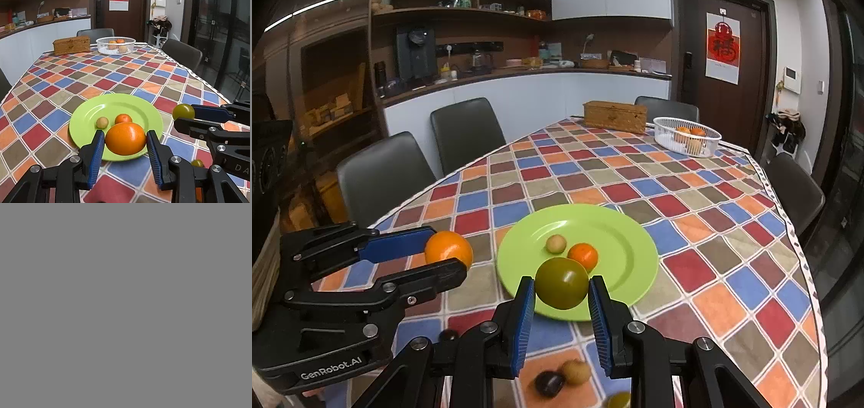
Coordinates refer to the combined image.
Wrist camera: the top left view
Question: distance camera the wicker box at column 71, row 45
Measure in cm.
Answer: 81.5

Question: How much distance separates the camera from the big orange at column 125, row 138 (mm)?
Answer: 112

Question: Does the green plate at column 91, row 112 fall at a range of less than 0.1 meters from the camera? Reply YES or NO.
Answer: NO

